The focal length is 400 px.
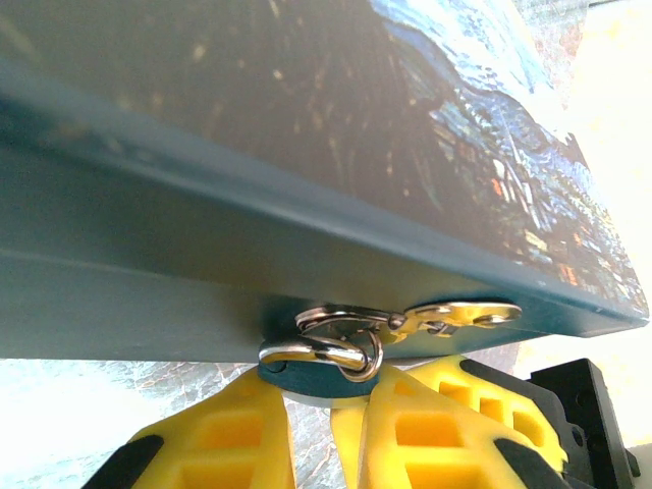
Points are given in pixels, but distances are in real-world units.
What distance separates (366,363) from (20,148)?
6.3cm

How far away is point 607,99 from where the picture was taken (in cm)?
58.6

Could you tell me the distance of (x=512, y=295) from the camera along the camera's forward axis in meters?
0.064

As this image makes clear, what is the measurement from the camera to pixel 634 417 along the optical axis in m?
0.514

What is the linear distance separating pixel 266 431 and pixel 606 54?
0.756 meters

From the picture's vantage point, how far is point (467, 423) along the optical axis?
6.8cm

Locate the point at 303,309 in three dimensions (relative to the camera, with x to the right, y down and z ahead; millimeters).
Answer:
(-3, 12, 76)

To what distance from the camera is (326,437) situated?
0.251m

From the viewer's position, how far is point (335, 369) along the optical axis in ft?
0.279

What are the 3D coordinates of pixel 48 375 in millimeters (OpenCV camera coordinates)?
(-91, 44, 133)

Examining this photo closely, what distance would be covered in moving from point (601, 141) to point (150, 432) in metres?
0.705

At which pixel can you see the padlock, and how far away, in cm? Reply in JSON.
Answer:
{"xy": [311, 375], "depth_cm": 8.3}

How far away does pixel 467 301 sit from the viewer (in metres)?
0.063

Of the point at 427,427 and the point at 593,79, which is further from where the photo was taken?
the point at 593,79

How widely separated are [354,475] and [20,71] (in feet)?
0.393

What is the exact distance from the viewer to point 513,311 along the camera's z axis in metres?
0.065

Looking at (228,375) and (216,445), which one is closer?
(216,445)

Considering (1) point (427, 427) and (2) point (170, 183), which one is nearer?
(2) point (170, 183)
